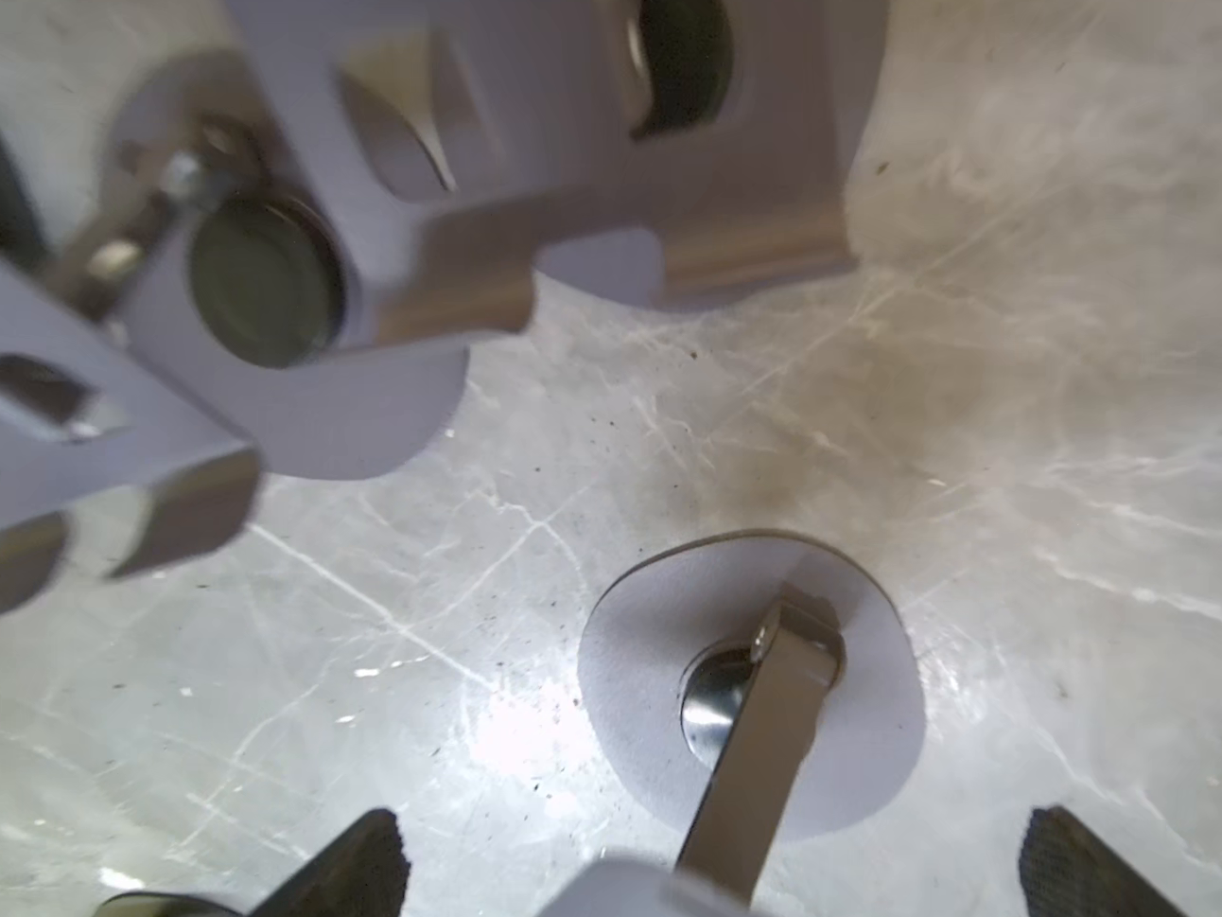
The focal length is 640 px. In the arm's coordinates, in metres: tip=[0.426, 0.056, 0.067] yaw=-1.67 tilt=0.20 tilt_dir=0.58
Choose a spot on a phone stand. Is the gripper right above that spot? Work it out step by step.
Phone stand: at (758, 696)
Where the gripper would land: (725, 705)
Offset right in the image ≈ 0.006 m
Offset up in the image ≈ 0.001 m
Image right, in the arm's axes = (cos(yaw), sin(yaw)) = (cos(-1.67), sin(-1.67)) = (-0.099, -0.995)
Image up, in the arm's axes = (-sin(yaw), cos(yaw)) = (0.995, -0.099)
Move = offset right * image right + offset up * image up = 0.006 * (-0.099, -0.995) + 0.001 * (0.995, -0.099) = (0.000, -0.006) m
New position = tip + move = (0.426, 0.056) + (0.000, -0.006) = (0.426, 0.050) m
Distance to move = sqrt(0.000^2 + (-0.006)^2) = 0.006 m
Lined up (within 0.02 m)? 0.006 < 0.02, so yes
